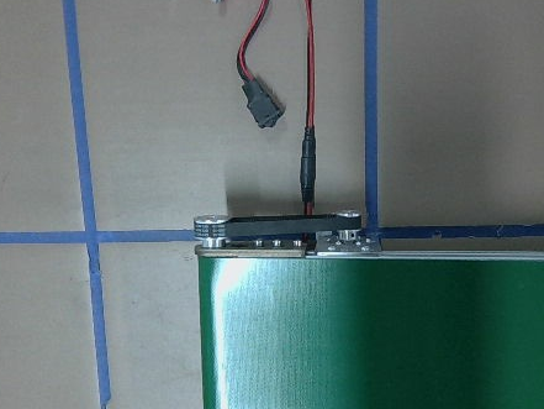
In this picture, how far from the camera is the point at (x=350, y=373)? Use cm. 41 centimetres
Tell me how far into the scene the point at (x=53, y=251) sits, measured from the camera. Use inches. 20 inches
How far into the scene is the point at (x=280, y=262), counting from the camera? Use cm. 41 centimetres
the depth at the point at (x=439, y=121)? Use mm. 452 millimetres
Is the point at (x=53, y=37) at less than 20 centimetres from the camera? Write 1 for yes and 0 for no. 0
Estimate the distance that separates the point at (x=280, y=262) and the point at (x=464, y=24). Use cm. 23 centimetres
